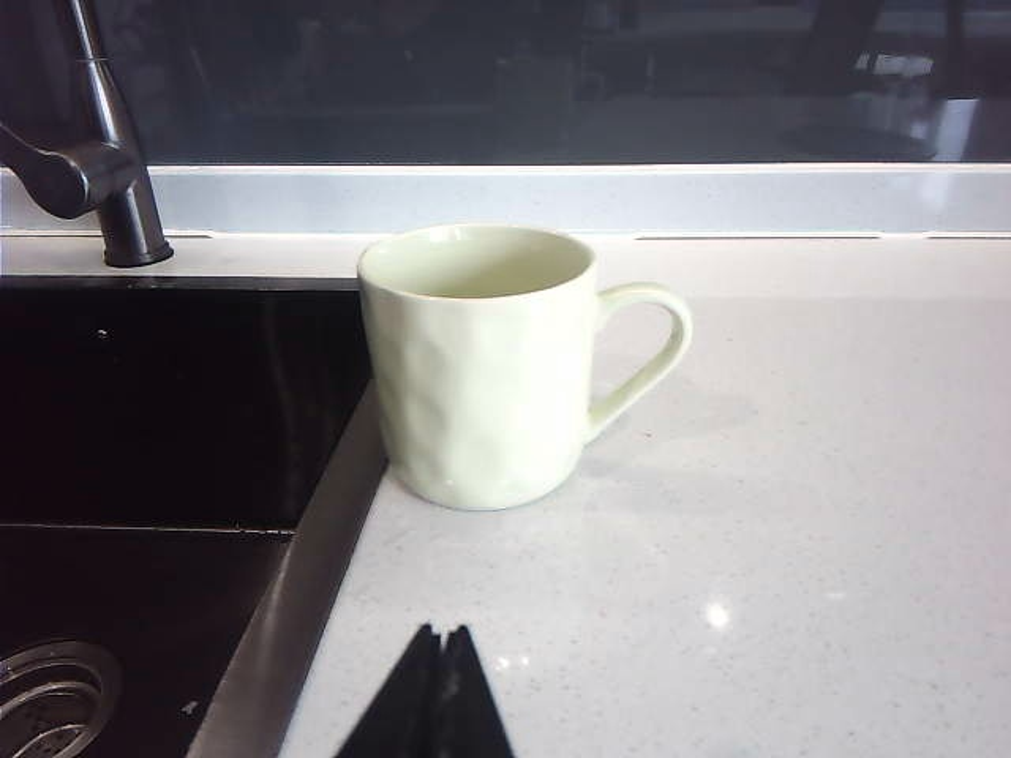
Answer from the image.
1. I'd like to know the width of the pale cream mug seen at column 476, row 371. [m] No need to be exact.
About 0.12 m.
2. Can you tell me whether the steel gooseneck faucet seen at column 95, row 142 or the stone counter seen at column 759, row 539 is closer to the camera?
The stone counter.
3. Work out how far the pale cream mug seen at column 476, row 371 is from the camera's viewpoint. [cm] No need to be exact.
About 24 cm.
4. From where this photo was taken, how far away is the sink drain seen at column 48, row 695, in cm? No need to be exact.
About 22 cm.
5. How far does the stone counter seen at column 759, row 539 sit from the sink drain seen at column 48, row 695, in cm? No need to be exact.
About 24 cm.
